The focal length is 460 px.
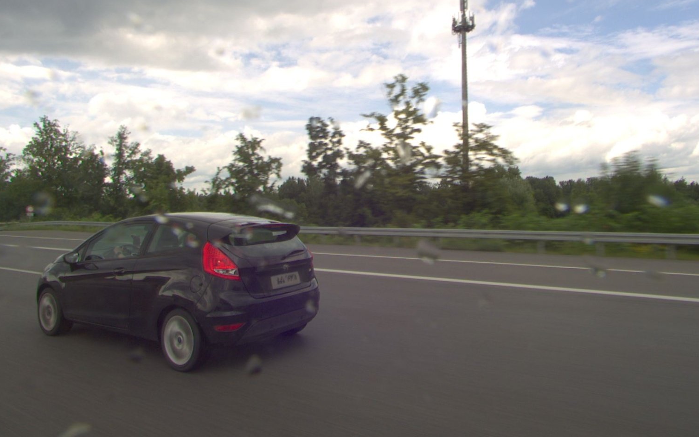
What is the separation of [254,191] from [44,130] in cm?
4327

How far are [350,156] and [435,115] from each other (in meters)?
7.61

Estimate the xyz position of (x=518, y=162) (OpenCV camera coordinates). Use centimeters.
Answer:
(1022, -323, 2711)

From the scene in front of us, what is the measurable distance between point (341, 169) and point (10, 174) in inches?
2598

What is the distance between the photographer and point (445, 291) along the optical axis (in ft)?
27.6

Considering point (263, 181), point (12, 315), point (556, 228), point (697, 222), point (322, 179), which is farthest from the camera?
point (263, 181)

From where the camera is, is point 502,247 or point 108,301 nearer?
point 108,301

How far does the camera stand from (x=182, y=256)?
492 centimetres

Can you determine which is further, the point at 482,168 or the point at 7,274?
the point at 482,168

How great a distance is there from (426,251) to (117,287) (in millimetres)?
13680

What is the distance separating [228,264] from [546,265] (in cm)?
1086

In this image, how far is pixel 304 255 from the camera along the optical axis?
12.5ft

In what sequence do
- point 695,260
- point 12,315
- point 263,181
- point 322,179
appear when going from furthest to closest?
point 263,181 → point 322,179 → point 695,260 → point 12,315

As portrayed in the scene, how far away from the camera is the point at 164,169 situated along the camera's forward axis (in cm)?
5105

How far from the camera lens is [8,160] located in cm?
7166

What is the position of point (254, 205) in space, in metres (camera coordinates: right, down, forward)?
(-7.77, -1.03, 37.51)

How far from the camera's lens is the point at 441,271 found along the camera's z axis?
1130cm

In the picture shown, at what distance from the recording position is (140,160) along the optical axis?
164 ft

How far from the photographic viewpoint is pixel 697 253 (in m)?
16.4

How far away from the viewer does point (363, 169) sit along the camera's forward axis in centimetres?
3833

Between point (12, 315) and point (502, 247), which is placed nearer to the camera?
point (12, 315)

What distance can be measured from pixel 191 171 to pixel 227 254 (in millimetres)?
49259

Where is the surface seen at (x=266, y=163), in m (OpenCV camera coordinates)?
(-6.77, -4.34, 37.22)
